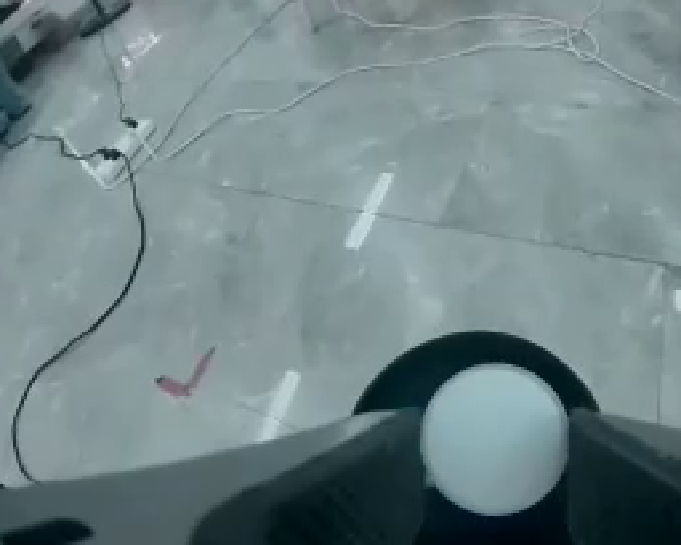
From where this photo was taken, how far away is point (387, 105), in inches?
36.6 in.
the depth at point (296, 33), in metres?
1.318 m.
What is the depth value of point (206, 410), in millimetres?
695 mm.
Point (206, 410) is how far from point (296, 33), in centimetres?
122.5 cm.
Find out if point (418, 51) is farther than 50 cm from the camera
Yes.
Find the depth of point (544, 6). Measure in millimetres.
964 mm.
